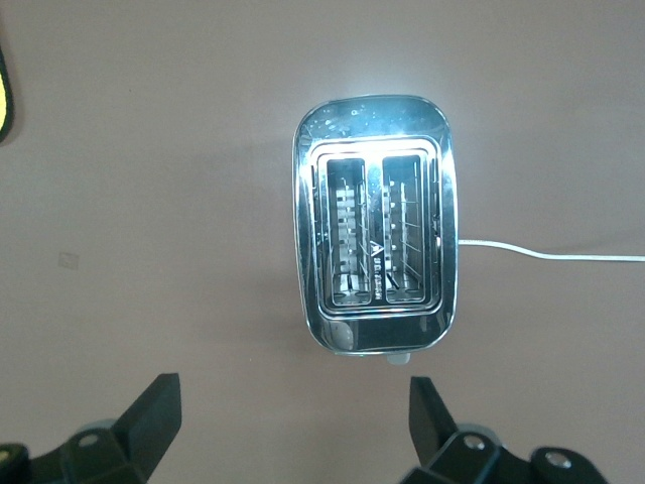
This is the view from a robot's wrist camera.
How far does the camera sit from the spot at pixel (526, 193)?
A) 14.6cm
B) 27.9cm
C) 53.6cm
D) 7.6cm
C) 53.6cm
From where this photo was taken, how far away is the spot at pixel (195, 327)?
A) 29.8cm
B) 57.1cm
B) 57.1cm
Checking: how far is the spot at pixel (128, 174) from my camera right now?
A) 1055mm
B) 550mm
B) 550mm
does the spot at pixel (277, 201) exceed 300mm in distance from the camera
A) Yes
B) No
A) Yes
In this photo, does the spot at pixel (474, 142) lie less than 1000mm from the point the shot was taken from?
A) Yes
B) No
A) Yes
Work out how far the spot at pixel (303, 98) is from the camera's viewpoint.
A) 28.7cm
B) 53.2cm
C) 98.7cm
B) 53.2cm
